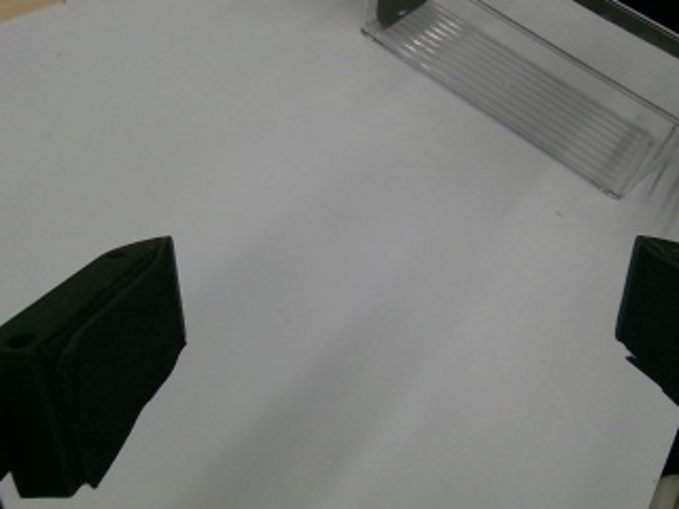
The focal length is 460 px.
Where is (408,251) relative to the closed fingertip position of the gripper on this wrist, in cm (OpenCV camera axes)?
(2.5, -1.0, 16.8)

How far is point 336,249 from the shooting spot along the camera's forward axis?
275 millimetres

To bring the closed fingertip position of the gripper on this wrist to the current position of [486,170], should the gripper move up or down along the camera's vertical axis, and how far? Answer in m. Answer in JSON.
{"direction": "up", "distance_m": 0.068}

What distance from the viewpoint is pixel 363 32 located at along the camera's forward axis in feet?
1.268

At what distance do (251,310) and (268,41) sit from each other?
22.9cm

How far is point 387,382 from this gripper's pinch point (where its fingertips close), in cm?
13.7

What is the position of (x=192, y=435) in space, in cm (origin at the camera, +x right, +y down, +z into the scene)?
(-6.7, 8.2, 21.3)

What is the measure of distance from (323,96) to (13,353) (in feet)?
1.024

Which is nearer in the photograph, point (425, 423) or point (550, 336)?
point (425, 423)

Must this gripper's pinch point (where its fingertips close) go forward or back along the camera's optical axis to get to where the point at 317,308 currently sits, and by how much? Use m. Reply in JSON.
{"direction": "forward", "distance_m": 0.141}

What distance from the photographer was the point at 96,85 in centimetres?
31.6

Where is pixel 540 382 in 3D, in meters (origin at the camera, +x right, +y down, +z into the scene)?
(0.111, 0.071, 0.247)

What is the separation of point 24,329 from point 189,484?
0.168m

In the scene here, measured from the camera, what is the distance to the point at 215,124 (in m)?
0.313

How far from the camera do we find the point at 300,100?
0.335 metres

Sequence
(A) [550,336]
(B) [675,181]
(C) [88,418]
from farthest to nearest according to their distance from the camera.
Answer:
1. (B) [675,181]
2. (A) [550,336]
3. (C) [88,418]

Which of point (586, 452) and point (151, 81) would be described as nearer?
point (586, 452)

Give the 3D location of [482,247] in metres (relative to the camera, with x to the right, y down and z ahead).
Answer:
(0.092, -0.005, 0.289)

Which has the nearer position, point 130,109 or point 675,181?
point 130,109

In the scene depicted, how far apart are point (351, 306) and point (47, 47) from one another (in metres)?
0.277

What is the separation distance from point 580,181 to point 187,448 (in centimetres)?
31.1

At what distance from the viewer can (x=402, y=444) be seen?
0.222m

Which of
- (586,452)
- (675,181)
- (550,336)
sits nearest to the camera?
(586,452)

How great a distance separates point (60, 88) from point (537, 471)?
1.199ft

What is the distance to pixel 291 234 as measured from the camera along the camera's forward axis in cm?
27.6

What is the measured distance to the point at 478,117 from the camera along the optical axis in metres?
0.353

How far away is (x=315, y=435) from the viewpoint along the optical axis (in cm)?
21.9
